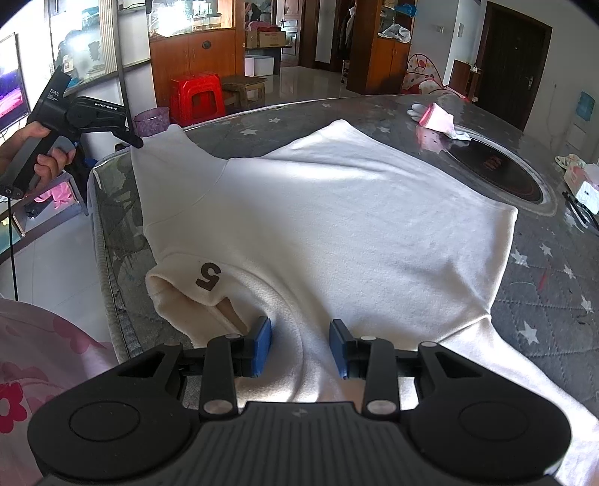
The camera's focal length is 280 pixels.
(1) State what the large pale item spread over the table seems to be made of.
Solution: Soft fabric
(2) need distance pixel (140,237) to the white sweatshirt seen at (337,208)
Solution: 18.3 cm
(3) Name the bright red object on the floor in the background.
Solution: It looks like a plastic stool.
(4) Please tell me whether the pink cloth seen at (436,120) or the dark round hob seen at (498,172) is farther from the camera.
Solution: the pink cloth
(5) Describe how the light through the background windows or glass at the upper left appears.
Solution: It looks very bright and washed out in places.
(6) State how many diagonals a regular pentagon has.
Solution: A regular pentagon has five diagonals.
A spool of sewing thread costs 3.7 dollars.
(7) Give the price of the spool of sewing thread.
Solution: 3.7 dollars
